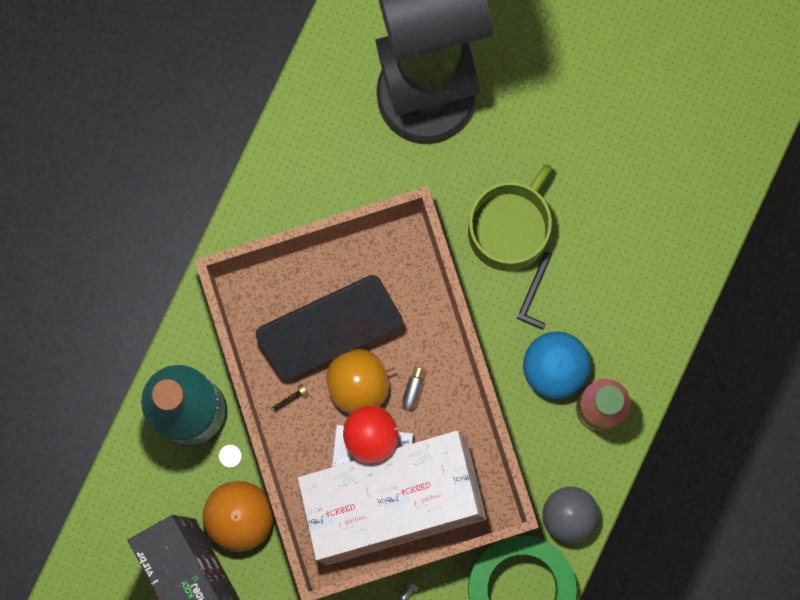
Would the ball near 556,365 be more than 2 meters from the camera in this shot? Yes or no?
yes
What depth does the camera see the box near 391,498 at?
2.70 meters
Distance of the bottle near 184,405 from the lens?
2.55 meters
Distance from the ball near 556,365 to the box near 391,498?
0.23 meters
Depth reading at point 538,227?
2.82 meters
